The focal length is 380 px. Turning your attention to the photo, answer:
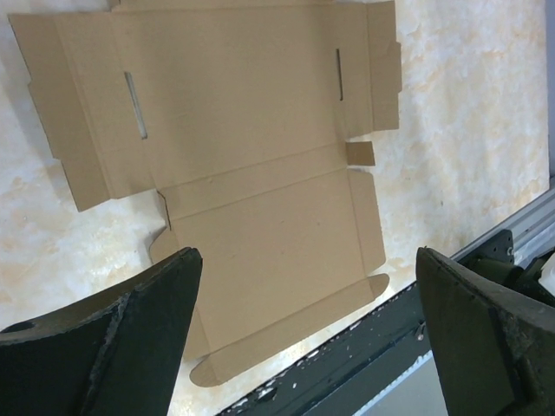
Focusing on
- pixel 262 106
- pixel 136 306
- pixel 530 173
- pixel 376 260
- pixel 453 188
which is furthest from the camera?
pixel 530 173

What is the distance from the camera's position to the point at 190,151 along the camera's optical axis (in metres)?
0.320

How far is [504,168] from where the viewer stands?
0.548m

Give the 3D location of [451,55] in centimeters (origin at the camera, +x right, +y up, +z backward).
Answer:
(21.8, 19.2, -45.0)

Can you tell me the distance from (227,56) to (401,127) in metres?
0.221

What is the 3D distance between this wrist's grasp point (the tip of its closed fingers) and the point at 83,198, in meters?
0.199

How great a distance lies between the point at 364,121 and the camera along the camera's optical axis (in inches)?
15.76

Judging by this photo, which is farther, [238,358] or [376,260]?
[376,260]

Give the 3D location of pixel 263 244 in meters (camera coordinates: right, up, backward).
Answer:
(-0.013, -0.036, -0.367)

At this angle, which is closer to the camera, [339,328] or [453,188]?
[339,328]

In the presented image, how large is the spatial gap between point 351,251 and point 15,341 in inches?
14.89

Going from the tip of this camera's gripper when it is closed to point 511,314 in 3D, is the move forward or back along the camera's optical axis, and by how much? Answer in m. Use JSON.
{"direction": "back", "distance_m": 0.071}

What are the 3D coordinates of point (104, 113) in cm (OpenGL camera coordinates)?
(-12.7, 7.0, -28.4)

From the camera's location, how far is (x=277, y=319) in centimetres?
38.0

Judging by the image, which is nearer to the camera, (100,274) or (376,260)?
(100,274)

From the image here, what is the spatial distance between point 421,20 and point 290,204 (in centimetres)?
26.5

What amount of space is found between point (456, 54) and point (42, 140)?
45.5 centimetres

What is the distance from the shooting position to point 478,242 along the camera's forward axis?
0.543m

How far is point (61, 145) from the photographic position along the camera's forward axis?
0.899 feet

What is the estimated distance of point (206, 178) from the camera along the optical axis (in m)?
0.330

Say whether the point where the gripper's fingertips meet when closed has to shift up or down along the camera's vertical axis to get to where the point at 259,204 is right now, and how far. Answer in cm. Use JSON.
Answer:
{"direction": "up", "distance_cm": 2.3}

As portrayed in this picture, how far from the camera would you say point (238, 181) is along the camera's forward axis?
34.5 centimetres

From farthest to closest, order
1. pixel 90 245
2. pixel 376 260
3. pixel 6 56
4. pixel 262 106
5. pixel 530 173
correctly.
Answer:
pixel 530 173
pixel 376 260
pixel 262 106
pixel 90 245
pixel 6 56

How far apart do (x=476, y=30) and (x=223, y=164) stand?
0.384 meters

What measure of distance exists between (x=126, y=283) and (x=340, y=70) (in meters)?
0.329

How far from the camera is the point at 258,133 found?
346mm

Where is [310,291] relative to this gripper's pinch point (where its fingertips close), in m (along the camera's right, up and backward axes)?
(0.023, -0.070, -0.248)
